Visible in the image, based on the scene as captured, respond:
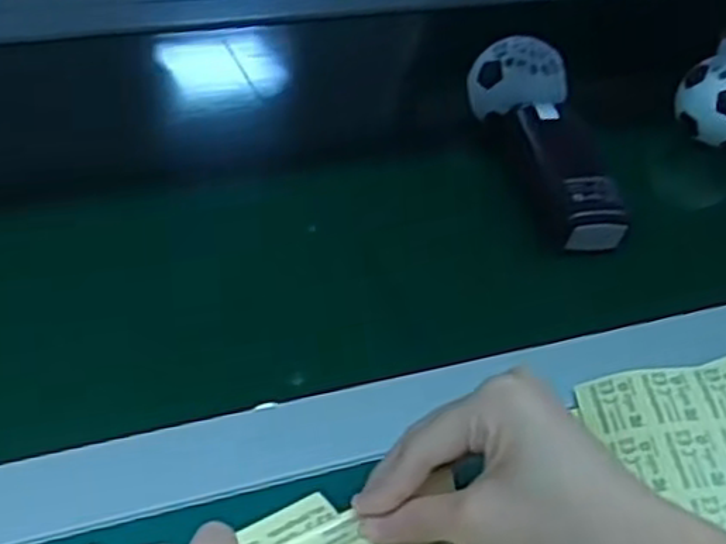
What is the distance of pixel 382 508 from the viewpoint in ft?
1.161

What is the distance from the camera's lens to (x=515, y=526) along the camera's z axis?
0.325 meters

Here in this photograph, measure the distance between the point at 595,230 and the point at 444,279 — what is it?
0.148 m

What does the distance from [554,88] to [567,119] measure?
2.4cm

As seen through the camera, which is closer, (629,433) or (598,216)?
(629,433)

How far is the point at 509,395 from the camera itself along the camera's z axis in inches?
13.21

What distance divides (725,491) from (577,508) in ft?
0.376

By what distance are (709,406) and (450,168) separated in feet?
1.095

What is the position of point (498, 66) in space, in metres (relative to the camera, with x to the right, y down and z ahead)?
(0.086, -0.135, 0.611)

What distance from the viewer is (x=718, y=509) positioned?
40.1 centimetres

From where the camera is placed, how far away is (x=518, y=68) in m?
0.605

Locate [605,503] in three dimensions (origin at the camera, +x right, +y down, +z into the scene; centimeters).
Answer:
(8.2, 8.0, 32.4)

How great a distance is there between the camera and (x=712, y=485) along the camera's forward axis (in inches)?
16.09

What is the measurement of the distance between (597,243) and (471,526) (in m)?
0.257

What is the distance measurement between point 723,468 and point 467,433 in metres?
0.145

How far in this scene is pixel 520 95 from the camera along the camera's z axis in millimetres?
600

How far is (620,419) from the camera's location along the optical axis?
43.7cm

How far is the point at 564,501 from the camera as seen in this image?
324mm

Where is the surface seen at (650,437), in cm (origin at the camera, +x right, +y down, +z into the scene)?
(12.8, 7.5, 42.8)
